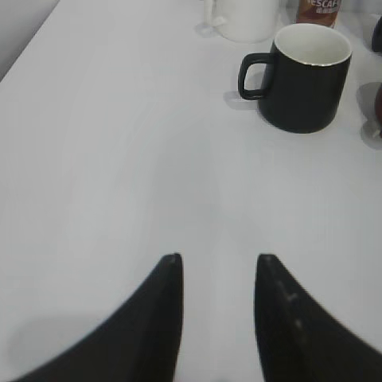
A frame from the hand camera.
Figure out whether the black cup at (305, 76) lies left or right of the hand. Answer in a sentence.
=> Relative to the gripper, the black cup at (305, 76) is on the right.
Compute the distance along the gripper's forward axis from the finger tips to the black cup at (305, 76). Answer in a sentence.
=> The approach-axis offset between the TCP and the black cup at (305, 76) is 28.1 centimeters.
